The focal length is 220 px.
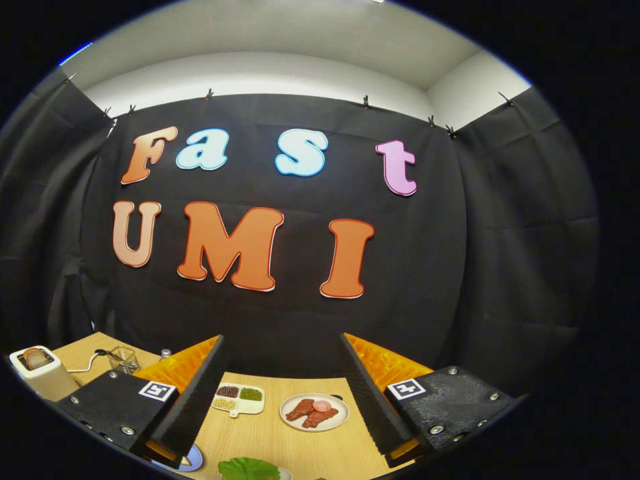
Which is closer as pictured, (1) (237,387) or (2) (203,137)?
(1) (237,387)

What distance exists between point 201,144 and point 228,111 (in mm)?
226

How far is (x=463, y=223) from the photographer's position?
32.15 inches

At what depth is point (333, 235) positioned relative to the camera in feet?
2.48

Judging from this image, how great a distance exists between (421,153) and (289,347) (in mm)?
1058

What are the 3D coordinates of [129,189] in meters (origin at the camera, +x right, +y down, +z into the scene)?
(-0.873, -0.296, 0.712)

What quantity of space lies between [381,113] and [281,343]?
3.940ft

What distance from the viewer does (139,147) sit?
729 mm

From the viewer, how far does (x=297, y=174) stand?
0.76 m

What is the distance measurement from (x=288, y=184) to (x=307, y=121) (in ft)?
1.14

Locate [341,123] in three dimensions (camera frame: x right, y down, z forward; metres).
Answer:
(0.112, -0.562, 0.797)

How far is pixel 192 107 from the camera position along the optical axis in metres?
0.76

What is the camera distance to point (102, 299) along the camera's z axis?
2.299ft

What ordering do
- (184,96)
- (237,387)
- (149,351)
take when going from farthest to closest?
(184,96) > (149,351) > (237,387)

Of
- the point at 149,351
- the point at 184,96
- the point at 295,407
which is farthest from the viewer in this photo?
the point at 184,96

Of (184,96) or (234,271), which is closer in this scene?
(234,271)

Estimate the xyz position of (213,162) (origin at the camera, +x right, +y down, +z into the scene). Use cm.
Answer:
(-40.6, -35.9, 73.6)

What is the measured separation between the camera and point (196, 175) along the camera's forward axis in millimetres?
730

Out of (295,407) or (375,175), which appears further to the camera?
(375,175)

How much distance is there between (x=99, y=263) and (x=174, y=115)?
98.5 centimetres

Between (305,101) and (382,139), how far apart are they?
0.39 m

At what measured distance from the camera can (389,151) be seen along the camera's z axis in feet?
2.66

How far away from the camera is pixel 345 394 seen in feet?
1.88
